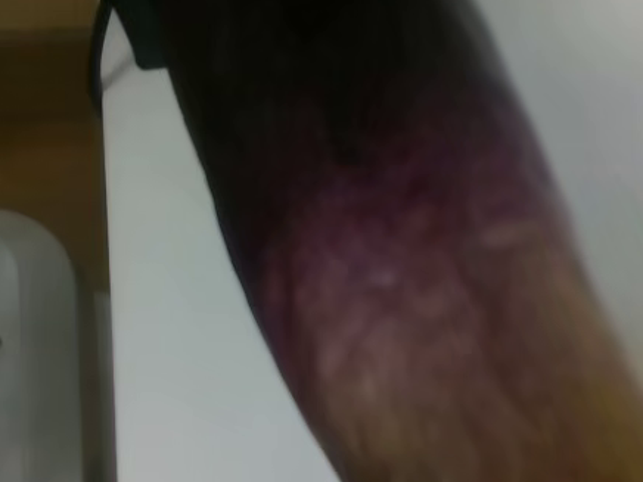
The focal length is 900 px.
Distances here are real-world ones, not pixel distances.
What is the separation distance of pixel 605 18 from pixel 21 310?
40.6 cm

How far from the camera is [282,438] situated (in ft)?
1.097

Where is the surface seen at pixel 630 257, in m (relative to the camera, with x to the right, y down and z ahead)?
(0.120, 0.006, 0.349)

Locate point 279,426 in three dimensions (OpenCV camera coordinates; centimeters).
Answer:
(-1.6, 6.9, 33.6)

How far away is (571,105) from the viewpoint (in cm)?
37.4

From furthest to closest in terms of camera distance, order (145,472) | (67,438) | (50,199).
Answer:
(50,199) > (67,438) > (145,472)

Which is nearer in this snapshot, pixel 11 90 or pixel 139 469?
pixel 139 469

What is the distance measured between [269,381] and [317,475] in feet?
0.130

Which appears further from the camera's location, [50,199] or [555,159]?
[50,199]

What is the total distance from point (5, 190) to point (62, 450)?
672 mm

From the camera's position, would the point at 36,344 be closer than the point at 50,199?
Yes

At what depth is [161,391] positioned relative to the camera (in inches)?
13.53

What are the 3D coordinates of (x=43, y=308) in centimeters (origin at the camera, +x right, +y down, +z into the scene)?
(-18.1, 4.4, 60.0)

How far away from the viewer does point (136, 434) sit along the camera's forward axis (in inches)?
13.33

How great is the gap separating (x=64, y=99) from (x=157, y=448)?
94.5 cm

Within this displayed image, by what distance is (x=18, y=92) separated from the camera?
121.2 cm

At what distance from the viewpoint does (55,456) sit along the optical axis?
567 millimetres

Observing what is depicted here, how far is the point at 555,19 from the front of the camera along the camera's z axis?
1.273 ft

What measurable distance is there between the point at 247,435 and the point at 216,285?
60 millimetres

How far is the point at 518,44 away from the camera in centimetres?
38.5

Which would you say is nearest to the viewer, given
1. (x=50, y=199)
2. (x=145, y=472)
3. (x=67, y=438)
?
(x=145, y=472)

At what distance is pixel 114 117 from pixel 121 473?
0.485ft

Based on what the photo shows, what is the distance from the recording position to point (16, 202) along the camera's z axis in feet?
3.802
